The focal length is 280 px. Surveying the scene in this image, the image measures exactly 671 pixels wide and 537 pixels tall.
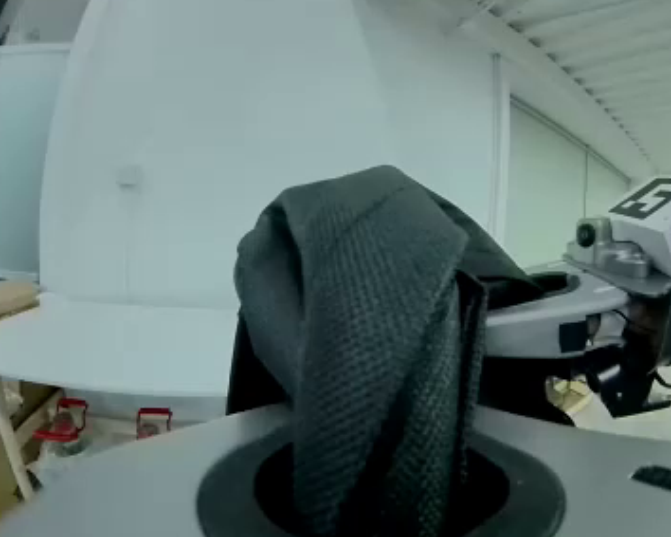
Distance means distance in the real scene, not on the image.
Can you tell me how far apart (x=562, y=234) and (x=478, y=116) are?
1.650 meters

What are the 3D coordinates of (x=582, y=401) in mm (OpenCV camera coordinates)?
(2086, 1180, 1812)

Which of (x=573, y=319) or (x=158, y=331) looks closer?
(x=573, y=319)

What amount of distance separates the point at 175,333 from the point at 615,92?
11.997 ft

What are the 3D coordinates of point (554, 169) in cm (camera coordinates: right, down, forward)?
(204.6, -93.2, 215.0)

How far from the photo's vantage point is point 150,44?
922 mm

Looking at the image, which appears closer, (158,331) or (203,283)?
(158,331)

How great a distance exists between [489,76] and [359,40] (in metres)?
1.004

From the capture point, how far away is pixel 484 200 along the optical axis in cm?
165.7

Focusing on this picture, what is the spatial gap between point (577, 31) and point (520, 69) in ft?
1.664

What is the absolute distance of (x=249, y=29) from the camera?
104.3cm

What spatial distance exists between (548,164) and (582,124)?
0.698 m

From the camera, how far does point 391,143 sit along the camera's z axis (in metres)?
1.367

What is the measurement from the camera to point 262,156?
1.171 meters

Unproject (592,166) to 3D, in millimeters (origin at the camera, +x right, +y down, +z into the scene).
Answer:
(2974, -1198, 2453)

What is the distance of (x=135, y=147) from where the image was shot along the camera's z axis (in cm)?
99.0

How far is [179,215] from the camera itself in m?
1.095

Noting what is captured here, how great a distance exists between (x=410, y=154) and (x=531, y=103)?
5.105 feet

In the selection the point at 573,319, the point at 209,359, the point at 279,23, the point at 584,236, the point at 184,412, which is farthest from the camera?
the point at 279,23

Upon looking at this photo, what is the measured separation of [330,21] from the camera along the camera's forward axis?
1149 mm

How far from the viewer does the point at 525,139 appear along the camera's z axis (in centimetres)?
194.2

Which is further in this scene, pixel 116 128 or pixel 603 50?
pixel 603 50

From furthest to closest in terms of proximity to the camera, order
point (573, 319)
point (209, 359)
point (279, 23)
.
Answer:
point (279, 23)
point (209, 359)
point (573, 319)
